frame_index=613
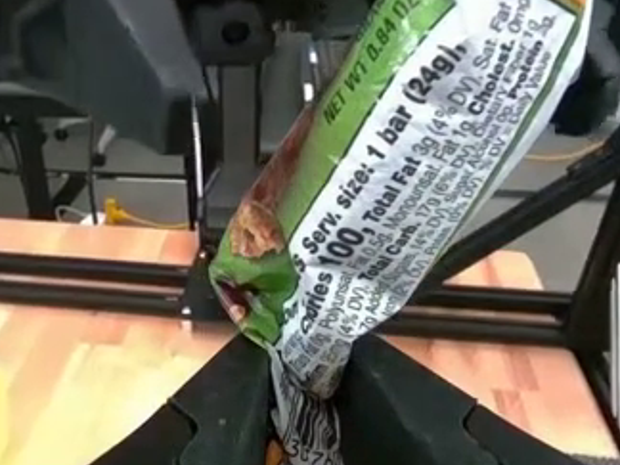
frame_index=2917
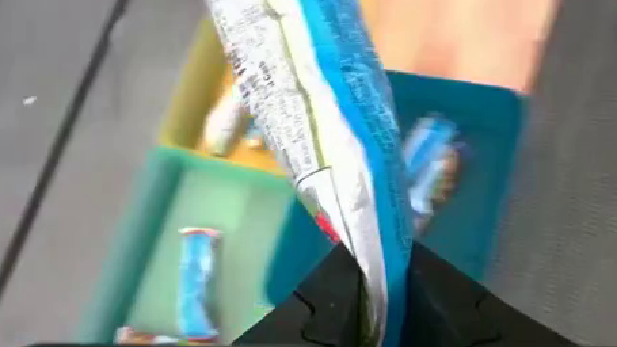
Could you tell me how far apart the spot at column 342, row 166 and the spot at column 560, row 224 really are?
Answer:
40.0 cm
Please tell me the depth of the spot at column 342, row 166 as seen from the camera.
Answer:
8.8 cm
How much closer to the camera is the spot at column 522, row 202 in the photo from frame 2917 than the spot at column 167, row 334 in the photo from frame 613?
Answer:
24.5 cm
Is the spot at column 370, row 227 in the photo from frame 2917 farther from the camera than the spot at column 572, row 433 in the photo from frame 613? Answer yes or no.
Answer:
no
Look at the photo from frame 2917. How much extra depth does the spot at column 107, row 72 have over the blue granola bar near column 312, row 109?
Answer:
178.6 cm
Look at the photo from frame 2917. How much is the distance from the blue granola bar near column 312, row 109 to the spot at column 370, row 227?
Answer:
2.7 cm
